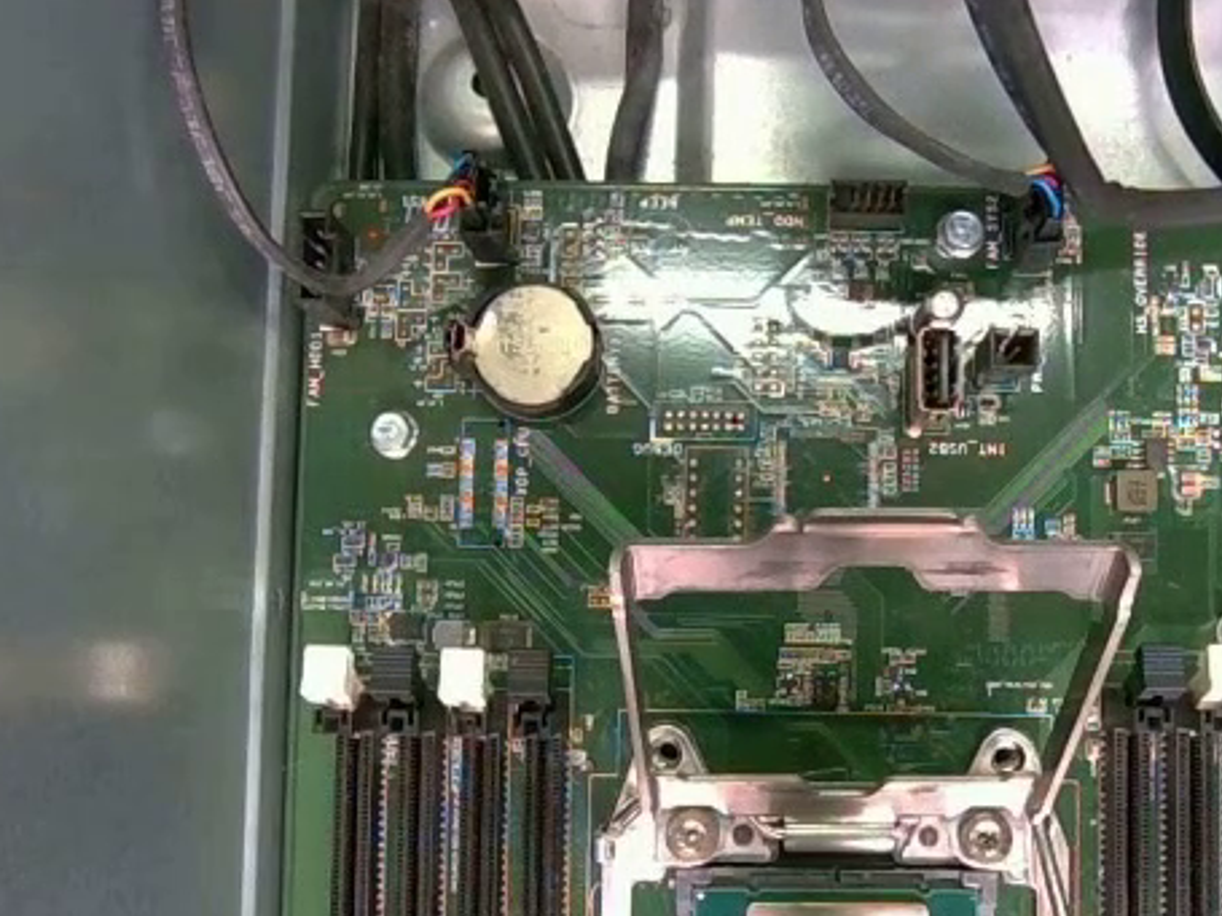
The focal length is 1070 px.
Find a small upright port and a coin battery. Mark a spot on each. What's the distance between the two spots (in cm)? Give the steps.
Small upright port: pixel (935, 372), depth ≈ 16.6 cm
Coin battery: pixel (535, 347), depth ≈ 17.2 cm
Offset in the image plane ≈ 6.4 cm
Depth offset = 17.2 - 16.6 = 0.6 cm
Straight-line distance = sqrt(offset in the image plane^2 + depth offset^2) = sqrt(6.4^2 + 0.6^2) = 6.4 cm
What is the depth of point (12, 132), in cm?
11.2
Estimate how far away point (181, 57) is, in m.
0.139
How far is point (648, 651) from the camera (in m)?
0.176
